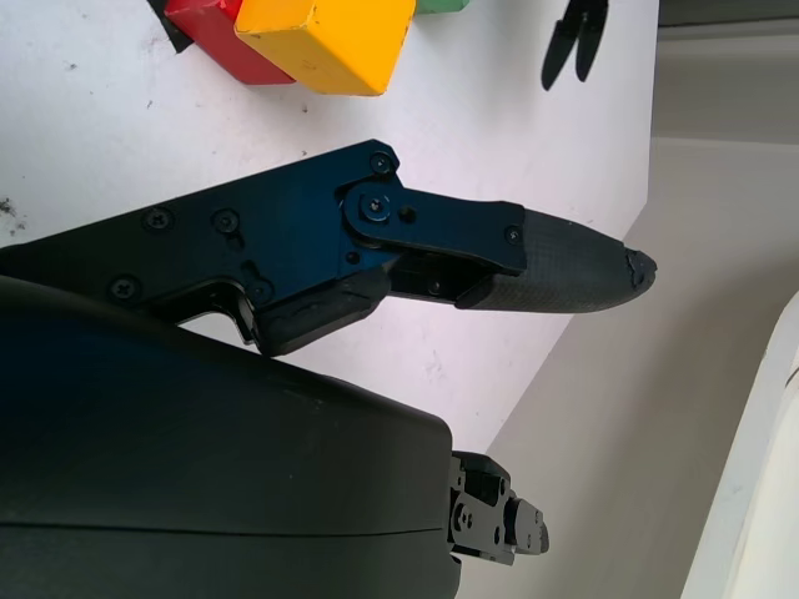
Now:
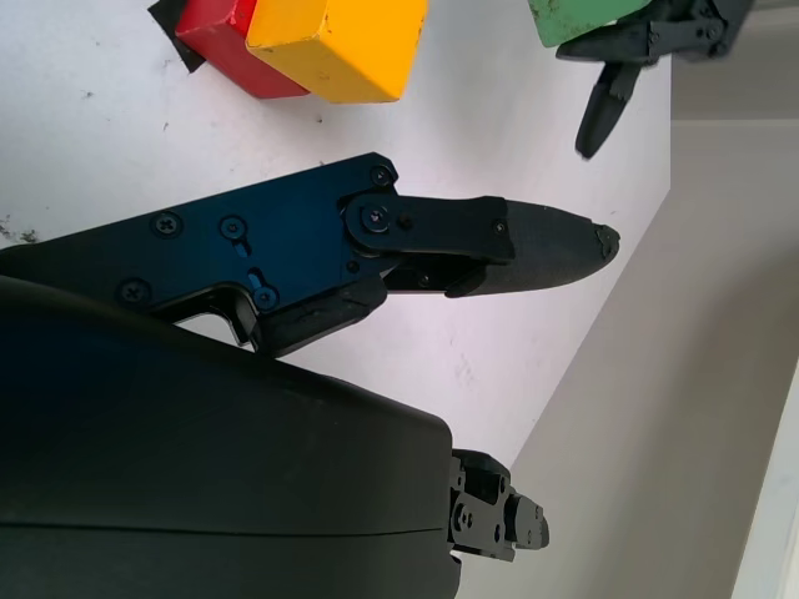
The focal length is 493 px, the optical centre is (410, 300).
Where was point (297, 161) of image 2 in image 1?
[281, 148]
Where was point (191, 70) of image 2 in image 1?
[178, 50]
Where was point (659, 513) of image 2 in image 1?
[619, 515]
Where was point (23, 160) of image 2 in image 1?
[0, 127]
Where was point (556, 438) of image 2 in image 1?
[524, 439]
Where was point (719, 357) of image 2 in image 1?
[685, 367]
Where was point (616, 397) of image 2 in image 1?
[584, 401]
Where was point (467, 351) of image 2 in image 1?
[440, 347]
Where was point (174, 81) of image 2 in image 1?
[160, 60]
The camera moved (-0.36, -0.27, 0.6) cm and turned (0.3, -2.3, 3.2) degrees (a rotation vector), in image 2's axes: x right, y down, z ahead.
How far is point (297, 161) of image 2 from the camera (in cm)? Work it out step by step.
Same point in image 1: (281, 148)
Lens distortion: small
With the camera's turn undone = (281, 148) rotated by (-0.3, 2.3, -3.2) degrees = (294, 159)
Shift in x = 294 - 297 = -3 px, too small to triangulate
Depth: about 28.9 cm
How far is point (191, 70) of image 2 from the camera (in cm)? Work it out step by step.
Same point in image 1: (178, 50)
Lens distortion: small
With the camera's turn undone = (178, 50) rotated by (-0.3, 2.3, -3.2) degrees = (189, 70)
Shift in x = 189 - 191 = -2 px, too small to triangulate
Depth: about 23.1 cm
